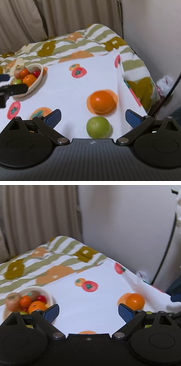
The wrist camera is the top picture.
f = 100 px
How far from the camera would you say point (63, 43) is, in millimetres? about 905 millimetres
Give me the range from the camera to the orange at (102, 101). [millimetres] about 241 millimetres
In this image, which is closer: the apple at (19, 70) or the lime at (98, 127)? the lime
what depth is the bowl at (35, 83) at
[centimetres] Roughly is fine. about 35 centimetres
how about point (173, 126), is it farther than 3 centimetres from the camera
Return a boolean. true
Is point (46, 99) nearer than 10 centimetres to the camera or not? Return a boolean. false
